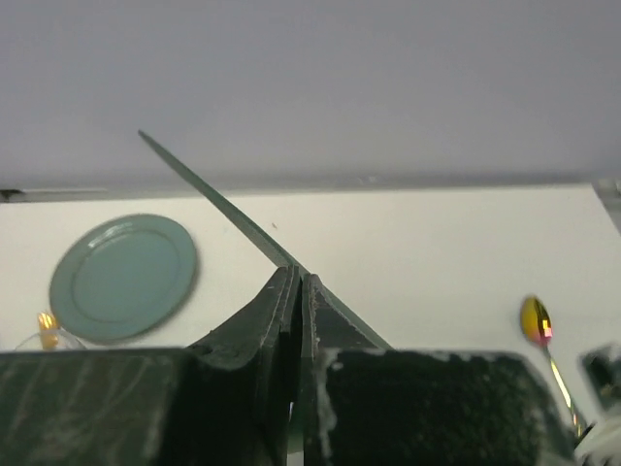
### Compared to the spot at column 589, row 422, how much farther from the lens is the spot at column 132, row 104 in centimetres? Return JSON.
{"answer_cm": 11.3}

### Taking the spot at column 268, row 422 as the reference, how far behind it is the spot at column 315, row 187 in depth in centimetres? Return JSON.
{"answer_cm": 64.0}

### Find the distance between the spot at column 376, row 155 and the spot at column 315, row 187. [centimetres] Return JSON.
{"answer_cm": 12.6}

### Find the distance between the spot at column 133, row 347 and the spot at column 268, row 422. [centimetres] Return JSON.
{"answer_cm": 54.6}

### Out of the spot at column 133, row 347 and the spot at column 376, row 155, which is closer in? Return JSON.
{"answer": "spot at column 133, row 347"}

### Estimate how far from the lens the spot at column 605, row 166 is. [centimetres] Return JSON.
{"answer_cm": 66.7}

